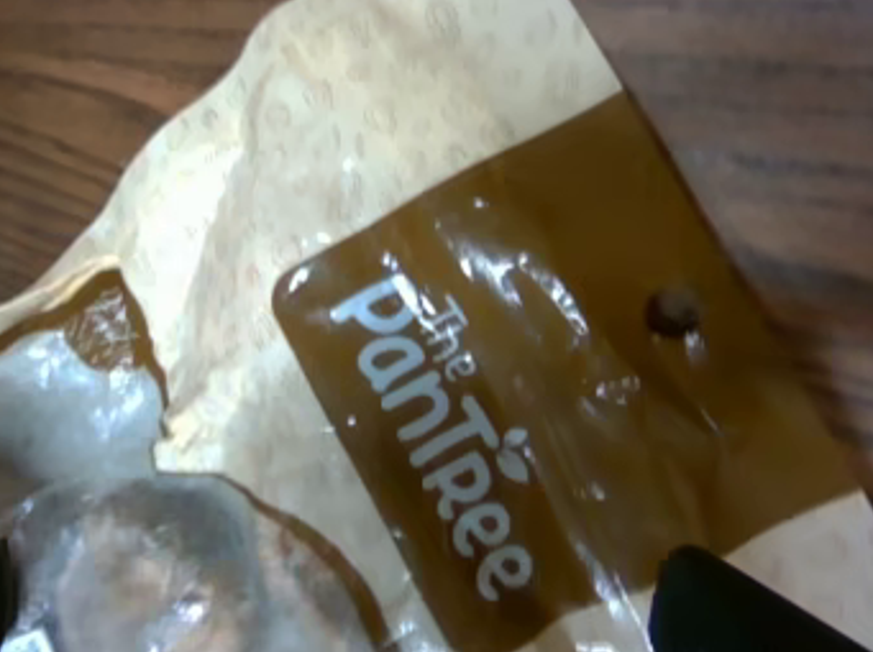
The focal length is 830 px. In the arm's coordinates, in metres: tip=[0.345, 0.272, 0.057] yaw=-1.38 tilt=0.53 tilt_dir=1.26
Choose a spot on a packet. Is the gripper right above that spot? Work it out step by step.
Packet: pixel (387, 336)
Spot straight below the gripper: (469, 443)
Error right in the image: about -0.015 m
Error up in the image: about 0.016 m
Image right, in the arm's axes = (cos(yaw), sin(yaw)) = (cos(-1.38), sin(-1.38)) = (0.190, -0.982)
Image up, in the arm's axes = (-sin(yaw), cos(yaw)) = (0.982, 0.190)
Move = error right * image right + error up * image up = -0.015 * (0.190, -0.982) + 0.016 * (0.982, 0.190) = (0.013, 0.018) m
Goal = tip + move = (0.345, 0.272) + (0.013, 0.018) = (0.358, 0.290) m
Length of the move = sqrt(0.013^2 + 0.018^2) = 0.022 m
Lined up (within 0.02 m)? 0.022 >= 0.02, so no
